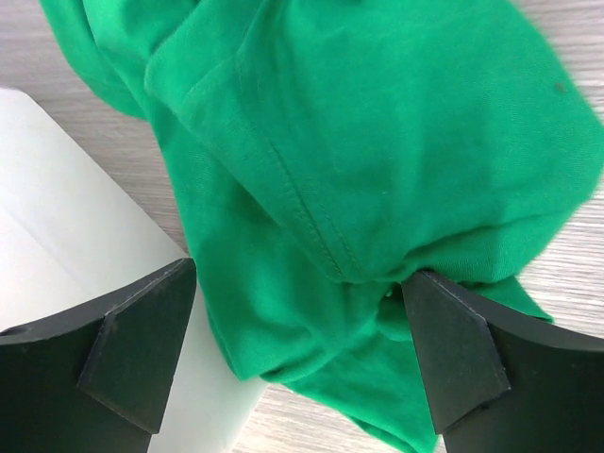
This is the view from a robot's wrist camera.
> From where this photo was taken, how far away is the point at 428,191?
5.2 inches
> How far off is the point at 276,25 from the t-shirt at 377,142?
2.2 inches
> Guess how far the t-shirt at 377,142 is from the lens.
5.2 inches
> quick q: the point at 270,21 under 10 inches from the cam? Yes or no?
yes
> ok so the point at 50,90 and the point at 392,295, which one is further away from the camera in this shot
the point at 50,90
